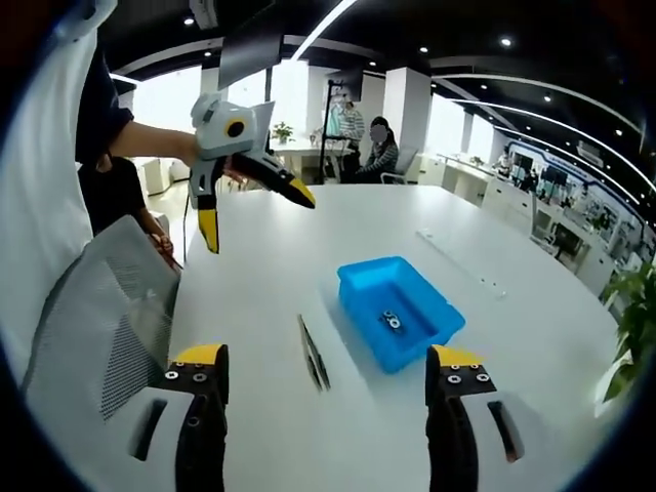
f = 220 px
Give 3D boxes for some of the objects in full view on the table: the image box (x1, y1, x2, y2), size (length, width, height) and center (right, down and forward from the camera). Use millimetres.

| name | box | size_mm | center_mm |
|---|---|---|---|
| blue plastic bin | [337, 256, 465, 373] | [171, 129, 53] | [97, 88, 286] |

